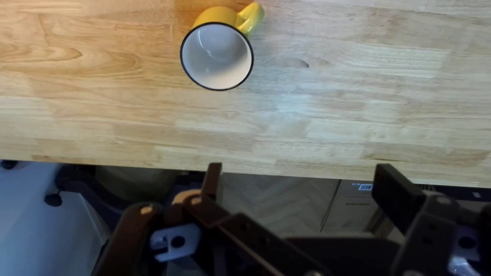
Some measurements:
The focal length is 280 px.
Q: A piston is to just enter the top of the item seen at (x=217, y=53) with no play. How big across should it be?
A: 8.8 centimeters.
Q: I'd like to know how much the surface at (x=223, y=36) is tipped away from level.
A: 1°.
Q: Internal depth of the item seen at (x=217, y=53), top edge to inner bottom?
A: 8.2 centimeters.
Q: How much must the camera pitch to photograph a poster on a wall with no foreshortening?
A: 48°.
